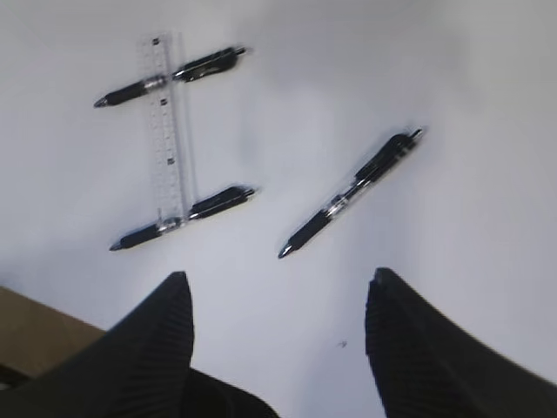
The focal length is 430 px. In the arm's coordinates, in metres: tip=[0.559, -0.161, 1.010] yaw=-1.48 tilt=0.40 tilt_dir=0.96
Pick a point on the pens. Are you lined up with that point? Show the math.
Pens: at (348, 192)
Where the gripper would land: (356, 180)
Gap right in the picture ≈ -0.005 m
Gap up in the picture ≈ -0.011 m
Picture right, in the arm's axes = (cos(yaw), sin(yaw)) = (cos(-1.48), sin(-1.48)) = (0.091, -0.996)
Picture up, in the arm's axes = (-sin(yaw), cos(yaw)) = (0.996, 0.091)
Move = gap right × picture right + gap up × picture up = -0.005 × (0.091, -0.996) + (-0.011) × (0.996, 0.091) = (-0.011, 0.004) m
Goal = tip + move = (0.559, -0.161) + (-0.011, 0.004) = (0.548, -0.157) m
Length of the move = √((-0.011)² + 0.004²) = 0.012 m
Lined up (within 0.02 m)? 0.012 < 0.02, so yes
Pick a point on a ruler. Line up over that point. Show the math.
Ruler: at (166, 131)
Where the gripper would land: (356, 180)
Gap right in the picture ≈ -0.164 m
Gap up in the picture ≈ 0.033 m
Picture right, in the arm's axes = (cos(yaw), sin(yaw)) = (cos(-1.48), sin(-1.48)) = (0.091, -0.996)
Picture up, in the arm's axes = (-sin(yaw), cos(yaw)) = (0.996, 0.091)
Move = gap right × picture right + gap up × picture up = -0.164 × (0.091, -0.996) + 0.033 × (0.996, 0.091) = (0.018, 0.166) m
Goal = tip + move = (0.559, -0.161) + (0.018, 0.166) = (0.577, 0.005) m
Length of the move = √(0.018² + 0.166²) = 0.167 m
Already lined up (within 0.02 m)? 0.167 ≥ 0.02, so no
